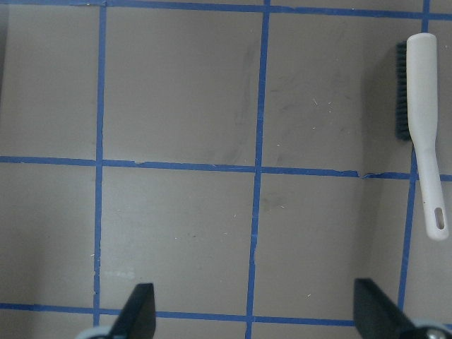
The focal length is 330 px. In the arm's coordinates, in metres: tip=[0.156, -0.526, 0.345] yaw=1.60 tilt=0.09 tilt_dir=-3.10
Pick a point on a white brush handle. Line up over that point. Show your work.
White brush handle: at (421, 45)
Spot straight below the gripper: (237, 205)
Error right in the image ≈ 0.249 m
Error up in the image ≈ 0.217 m
Image right, in the arm's axes = (cos(yaw), sin(yaw)) = (cos(1.60), sin(1.60)) = (-0.029, 1.000)
Image up, in the arm's axes = (-sin(yaw), cos(yaw)) = (-1.000, -0.029)
Move = error right × image right + error up × image up = 0.249 × (-0.029, 1.000) + 0.217 × (-1.000, -0.029) = (-0.224, 0.243) m
Target = tip + move = (0.156, -0.526) + (-0.224, 0.243) = (-0.068, -0.283) m
Length of the move = √((-0.224)² + 0.243²) = 0.330 m
Lined up already (within 0.02 m)? 0.330 ≥ 0.02, so no
